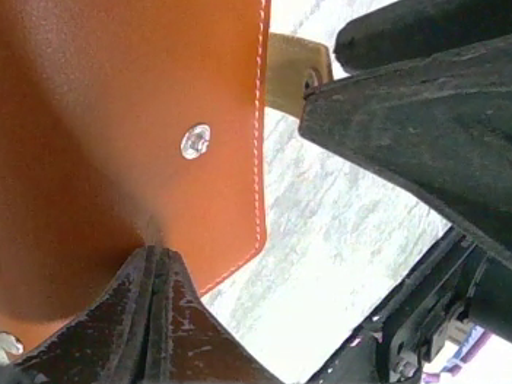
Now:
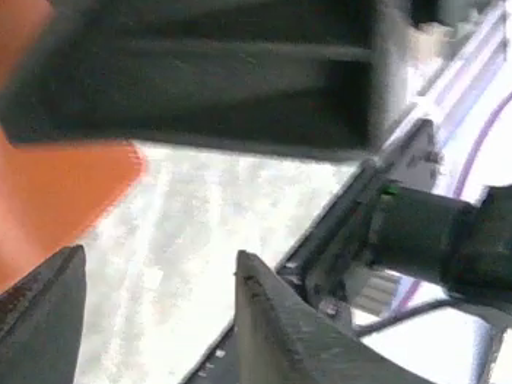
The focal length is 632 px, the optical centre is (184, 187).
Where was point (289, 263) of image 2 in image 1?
[374, 316]
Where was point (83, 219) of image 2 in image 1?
hidden
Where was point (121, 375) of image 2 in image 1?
out of view
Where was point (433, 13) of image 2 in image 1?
moved
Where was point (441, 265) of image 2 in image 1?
out of view
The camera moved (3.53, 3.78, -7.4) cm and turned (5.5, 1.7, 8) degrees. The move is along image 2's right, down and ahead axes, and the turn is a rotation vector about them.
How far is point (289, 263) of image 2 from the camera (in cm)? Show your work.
Match in image 1: (374, 316)
Lens distortion: small
Corrected for the turn = (374, 316) rotated by (-5.5, -1.7, -8) degrees = (378, 352)
Parallax in x = 378 - 289 = 89 px
Pixels from centre = 378 - 184 = 194 px
Depth = (focal length * move right - pixels from centre * move ahead) / parallax = (632 * 3.53 - 194 * (-7.4)) / 89 = (2230.96 - (-1435.6)) / 89 = 3666.56 / 89 = 41.2 cm
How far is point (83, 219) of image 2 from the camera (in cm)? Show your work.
Match in image 1: hidden, so can't triangulate
Estimated depth ~ 23.3 cm
